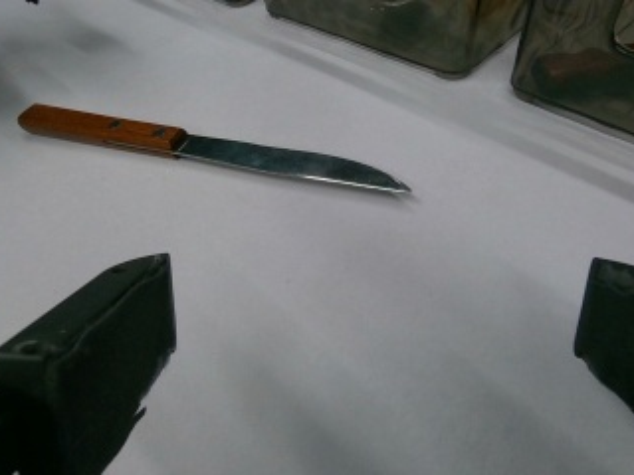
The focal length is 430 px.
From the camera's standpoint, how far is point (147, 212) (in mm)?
180

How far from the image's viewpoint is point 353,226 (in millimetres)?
159

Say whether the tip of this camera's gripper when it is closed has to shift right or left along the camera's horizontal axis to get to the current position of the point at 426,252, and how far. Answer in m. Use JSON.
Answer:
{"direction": "right", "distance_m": 0.025}

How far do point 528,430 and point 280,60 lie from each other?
214 mm

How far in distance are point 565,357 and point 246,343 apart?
0.306 feet

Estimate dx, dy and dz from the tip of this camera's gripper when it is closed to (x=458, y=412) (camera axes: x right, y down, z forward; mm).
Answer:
(25, 40, 1)

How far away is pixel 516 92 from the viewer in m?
0.19

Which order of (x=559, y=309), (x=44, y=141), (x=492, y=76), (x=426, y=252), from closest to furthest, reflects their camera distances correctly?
1. (x=559, y=309)
2. (x=426, y=252)
3. (x=492, y=76)
4. (x=44, y=141)

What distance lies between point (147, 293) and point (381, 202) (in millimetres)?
106

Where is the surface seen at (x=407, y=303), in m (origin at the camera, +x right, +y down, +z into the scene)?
(0.029, 0.021, 0.136)

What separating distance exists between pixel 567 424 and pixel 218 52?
0.25 meters

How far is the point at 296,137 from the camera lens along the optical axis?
19.6 centimetres

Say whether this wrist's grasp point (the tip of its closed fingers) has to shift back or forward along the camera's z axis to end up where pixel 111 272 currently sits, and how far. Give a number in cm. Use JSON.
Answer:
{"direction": "back", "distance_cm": 3.5}

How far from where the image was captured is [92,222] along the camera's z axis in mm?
181

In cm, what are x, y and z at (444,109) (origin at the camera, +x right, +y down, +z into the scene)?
(5.8, -5.8, 19.3)

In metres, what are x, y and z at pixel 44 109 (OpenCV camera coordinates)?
(-0.141, -0.066, 0.226)

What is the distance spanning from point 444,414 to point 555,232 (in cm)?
7.5

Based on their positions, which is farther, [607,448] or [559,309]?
[559,309]

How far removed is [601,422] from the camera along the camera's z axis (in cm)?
10.6

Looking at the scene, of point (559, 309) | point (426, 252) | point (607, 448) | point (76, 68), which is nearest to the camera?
point (607, 448)

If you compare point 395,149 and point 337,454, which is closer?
point 337,454

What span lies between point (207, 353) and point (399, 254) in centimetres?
7.1

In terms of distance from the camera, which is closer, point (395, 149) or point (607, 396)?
point (607, 396)

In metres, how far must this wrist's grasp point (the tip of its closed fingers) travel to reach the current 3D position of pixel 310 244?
0.05

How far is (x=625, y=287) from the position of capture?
0.07 metres

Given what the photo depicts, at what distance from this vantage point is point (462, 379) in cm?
11.8

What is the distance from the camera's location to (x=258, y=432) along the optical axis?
0.12 metres
